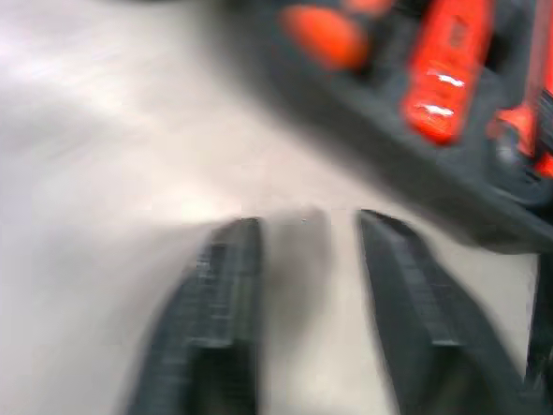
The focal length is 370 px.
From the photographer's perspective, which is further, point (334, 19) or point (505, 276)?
point (505, 276)

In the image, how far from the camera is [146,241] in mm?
90

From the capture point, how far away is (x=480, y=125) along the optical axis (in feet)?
0.378

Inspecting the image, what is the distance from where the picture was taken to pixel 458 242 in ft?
0.437

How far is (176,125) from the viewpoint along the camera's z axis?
10.1cm

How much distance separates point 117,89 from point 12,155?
0.030 meters

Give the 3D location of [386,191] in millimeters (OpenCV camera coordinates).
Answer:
(37, -5, 125)

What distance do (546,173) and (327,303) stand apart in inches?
3.31

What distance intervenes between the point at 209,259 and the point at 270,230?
34 mm

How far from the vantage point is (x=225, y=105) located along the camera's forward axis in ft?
0.355

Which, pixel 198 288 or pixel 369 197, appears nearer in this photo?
pixel 198 288

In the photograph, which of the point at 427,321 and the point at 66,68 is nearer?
the point at 427,321

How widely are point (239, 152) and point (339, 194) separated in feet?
0.113

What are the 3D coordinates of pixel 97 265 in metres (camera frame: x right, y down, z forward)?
(-0.041, 0.013, 0.083)

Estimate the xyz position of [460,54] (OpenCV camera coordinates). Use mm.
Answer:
(57, -48, 115)

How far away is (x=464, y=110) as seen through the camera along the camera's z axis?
112 mm

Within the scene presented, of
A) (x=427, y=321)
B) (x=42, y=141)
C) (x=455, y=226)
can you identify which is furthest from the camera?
(x=455, y=226)

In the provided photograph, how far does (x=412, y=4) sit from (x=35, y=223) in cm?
12.4

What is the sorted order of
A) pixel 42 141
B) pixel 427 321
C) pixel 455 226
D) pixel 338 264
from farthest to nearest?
pixel 455 226
pixel 338 264
pixel 42 141
pixel 427 321

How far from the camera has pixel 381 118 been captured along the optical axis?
101mm

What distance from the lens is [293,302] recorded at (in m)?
0.102

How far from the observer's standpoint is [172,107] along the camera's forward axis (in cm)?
10.1

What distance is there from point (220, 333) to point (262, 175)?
0.190 ft
